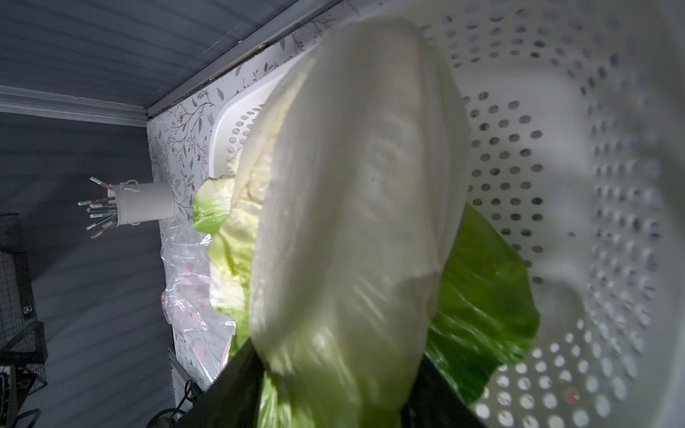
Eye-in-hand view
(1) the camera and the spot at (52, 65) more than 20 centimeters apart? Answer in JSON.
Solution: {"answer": true}
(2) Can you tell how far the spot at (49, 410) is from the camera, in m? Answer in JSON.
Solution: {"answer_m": 0.616}
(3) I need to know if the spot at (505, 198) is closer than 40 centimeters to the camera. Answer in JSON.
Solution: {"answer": true}
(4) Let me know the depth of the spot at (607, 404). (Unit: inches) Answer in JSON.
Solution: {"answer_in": 4.7}
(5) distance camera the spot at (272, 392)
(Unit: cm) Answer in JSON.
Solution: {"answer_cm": 7.1}
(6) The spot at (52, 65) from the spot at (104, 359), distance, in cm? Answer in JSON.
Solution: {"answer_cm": 71.6}
